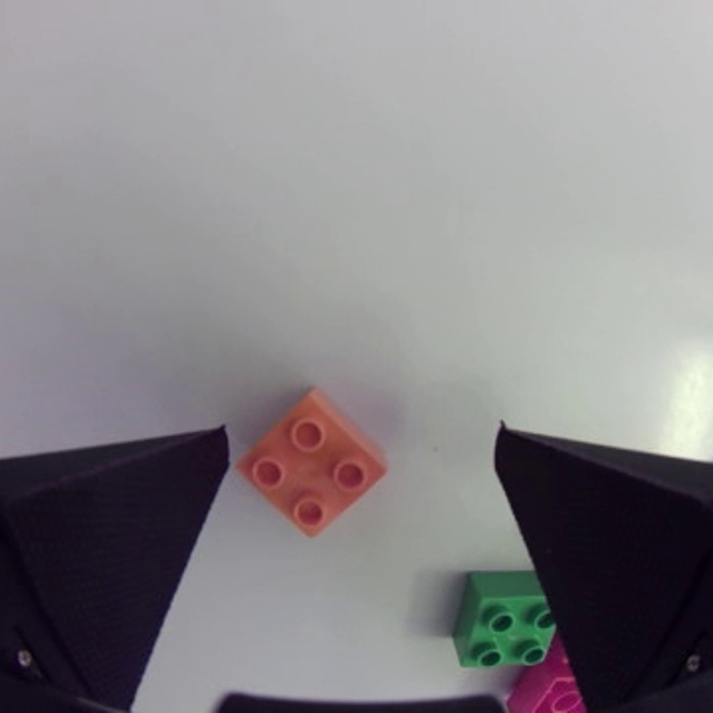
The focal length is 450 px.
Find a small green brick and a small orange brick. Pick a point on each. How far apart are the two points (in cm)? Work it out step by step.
Small green brick: at (504, 620), depth ≈ 11.7 cm
Small orange brick: at (311, 464), depth ≈ 12.0 cm
Offset in the image plane ≈ 8.3 cm
Depth offset = 12.0 - 11.7 = 0.3 cm
Straight-line distance = sqrt(offset in the image plane^2 + depth offset^2) = sqrt(8.3^2 + 0.3^2) = 8.3 cm
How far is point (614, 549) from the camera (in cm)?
6.0
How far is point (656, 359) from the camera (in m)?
0.138
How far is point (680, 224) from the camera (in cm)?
13.9
